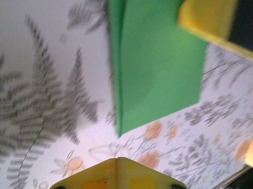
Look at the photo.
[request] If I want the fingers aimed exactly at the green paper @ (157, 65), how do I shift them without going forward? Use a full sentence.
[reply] To point right at the green paper @ (157, 65), I need to shift 1.2 in to the right and 1.7 in up.
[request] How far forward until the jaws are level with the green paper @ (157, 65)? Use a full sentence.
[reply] The approach depth from the fingertips to the green paper @ (157, 65) is about 2.3 in.
